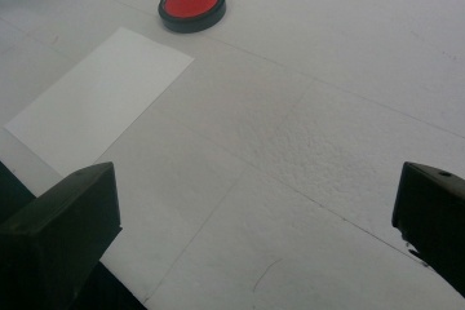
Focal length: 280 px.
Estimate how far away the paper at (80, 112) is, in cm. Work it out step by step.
Physical span ≈ 14.6 cm
Edge pixels: (37, 155), (152, 41)
Span in pixels = √((152 − 37)² + (155 − 41)²) = 162 px
Distance from the camera = focal length × physical span ÷ span in pixels = 280 × 14.6 ÷ 162 = 25.2 cm
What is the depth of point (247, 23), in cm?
27.0
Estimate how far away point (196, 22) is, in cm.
26.6
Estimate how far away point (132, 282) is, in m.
0.168
